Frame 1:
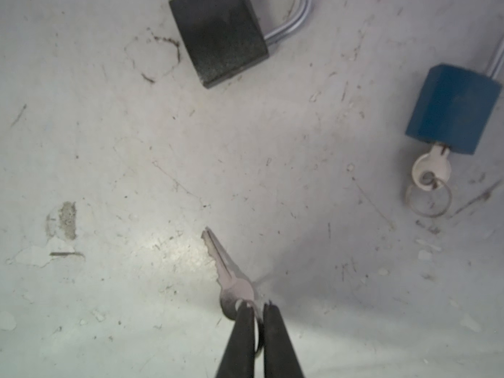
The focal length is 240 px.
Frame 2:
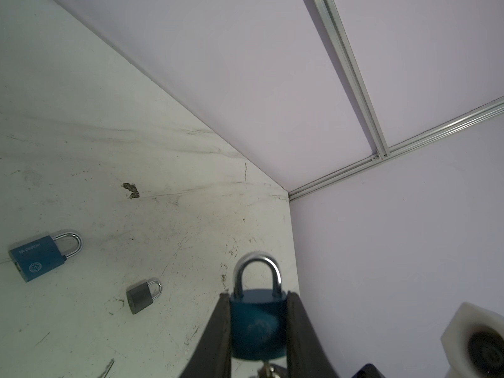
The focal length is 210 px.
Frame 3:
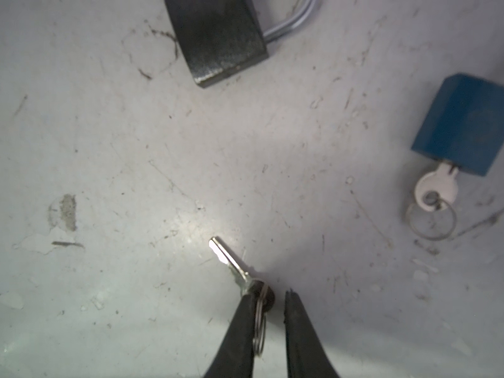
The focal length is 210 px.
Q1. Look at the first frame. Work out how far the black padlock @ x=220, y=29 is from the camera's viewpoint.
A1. 88 mm.

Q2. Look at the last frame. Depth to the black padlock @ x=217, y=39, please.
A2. 72 mm.

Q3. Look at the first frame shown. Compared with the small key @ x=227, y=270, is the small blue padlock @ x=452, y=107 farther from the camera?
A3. No.

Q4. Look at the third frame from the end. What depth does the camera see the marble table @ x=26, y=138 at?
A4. 118 mm.

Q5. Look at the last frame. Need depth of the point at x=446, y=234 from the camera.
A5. 78 mm.

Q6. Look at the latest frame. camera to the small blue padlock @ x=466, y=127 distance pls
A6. 62 mm.

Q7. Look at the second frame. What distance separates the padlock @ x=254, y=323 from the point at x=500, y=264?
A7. 723 mm.

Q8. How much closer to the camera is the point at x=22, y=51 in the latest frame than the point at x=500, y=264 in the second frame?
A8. 384 mm.

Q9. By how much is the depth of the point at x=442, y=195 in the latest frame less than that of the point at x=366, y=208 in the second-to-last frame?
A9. 662 mm.

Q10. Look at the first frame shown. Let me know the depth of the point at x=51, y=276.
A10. 129 mm.

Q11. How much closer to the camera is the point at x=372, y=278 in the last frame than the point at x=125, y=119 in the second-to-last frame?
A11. 335 mm.

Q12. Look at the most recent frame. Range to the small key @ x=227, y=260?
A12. 101 mm.

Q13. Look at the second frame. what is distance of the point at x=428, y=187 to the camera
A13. 634 mm.

